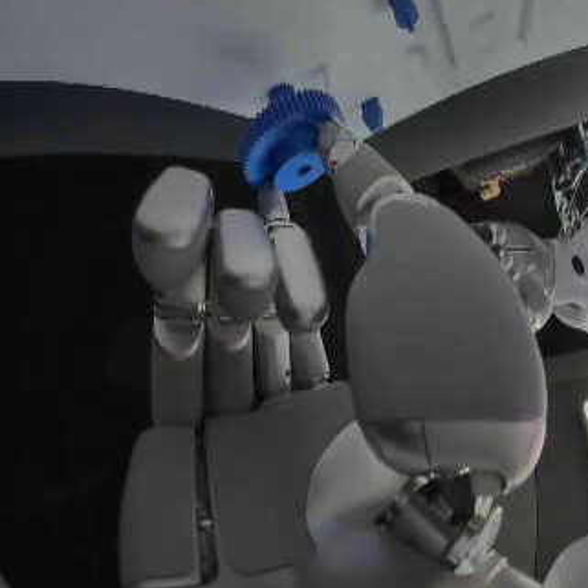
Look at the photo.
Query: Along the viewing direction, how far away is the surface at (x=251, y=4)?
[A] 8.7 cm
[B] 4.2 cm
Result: [A]
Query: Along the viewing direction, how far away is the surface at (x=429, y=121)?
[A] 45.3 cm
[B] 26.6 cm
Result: [B]
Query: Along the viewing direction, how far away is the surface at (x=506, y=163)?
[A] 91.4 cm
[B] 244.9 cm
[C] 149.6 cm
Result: [A]
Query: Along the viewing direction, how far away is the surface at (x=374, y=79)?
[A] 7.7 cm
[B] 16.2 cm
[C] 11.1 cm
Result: [B]
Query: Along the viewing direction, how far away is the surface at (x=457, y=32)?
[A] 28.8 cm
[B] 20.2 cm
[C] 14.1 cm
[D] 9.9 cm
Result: [D]
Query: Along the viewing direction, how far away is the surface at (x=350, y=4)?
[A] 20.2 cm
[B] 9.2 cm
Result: [B]
